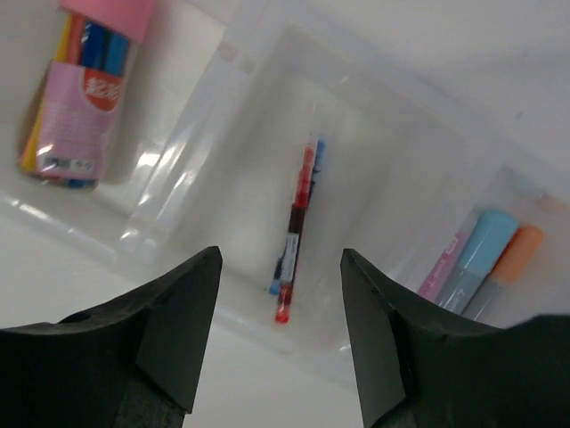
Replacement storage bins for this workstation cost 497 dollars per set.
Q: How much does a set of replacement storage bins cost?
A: 497 dollars
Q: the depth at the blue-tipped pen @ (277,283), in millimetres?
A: 249 mm
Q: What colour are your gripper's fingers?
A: Black
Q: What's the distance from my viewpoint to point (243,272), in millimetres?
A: 254 mm
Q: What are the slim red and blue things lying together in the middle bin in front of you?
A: They look like two thin pens.
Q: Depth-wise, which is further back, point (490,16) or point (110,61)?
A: Point (490,16)
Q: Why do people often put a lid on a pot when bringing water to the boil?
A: A lid keeps the heat in, so the water boils sooner.
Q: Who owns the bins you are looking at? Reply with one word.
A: Unknown
